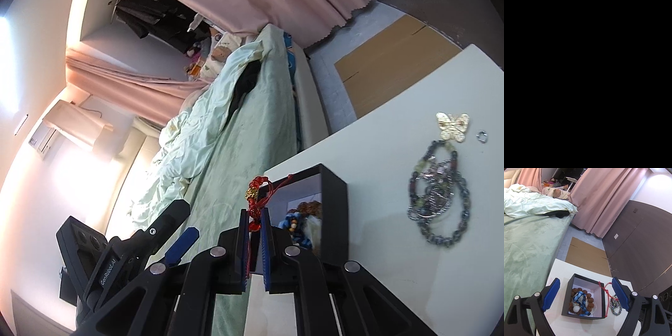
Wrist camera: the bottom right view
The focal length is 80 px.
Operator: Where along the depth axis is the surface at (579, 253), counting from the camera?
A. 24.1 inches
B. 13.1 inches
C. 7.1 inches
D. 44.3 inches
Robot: D. 44.3 inches
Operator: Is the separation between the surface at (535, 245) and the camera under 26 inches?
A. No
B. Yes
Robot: B. Yes
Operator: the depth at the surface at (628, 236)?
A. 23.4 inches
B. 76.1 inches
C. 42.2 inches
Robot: C. 42.2 inches
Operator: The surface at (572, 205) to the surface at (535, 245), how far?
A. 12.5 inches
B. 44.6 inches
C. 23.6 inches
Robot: C. 23.6 inches
